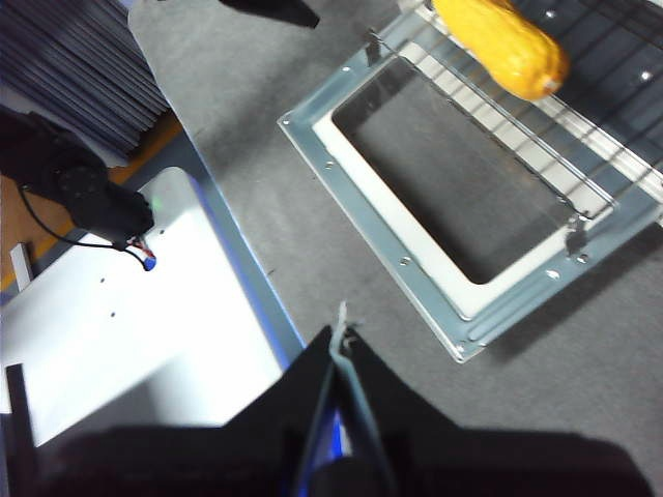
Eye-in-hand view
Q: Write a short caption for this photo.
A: A robot's wrist camera looks down at a yellow food-like item on a wire rack beside a framed glass door.
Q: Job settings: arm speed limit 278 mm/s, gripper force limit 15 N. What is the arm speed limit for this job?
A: The arm speed limit is 278 mm/s.
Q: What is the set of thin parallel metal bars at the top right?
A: It is a wire rack.
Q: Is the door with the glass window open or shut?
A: The door is open.
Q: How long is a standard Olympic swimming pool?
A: A standard Olympic swimming pool is 50 metres long.
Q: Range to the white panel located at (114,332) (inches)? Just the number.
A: 20.1
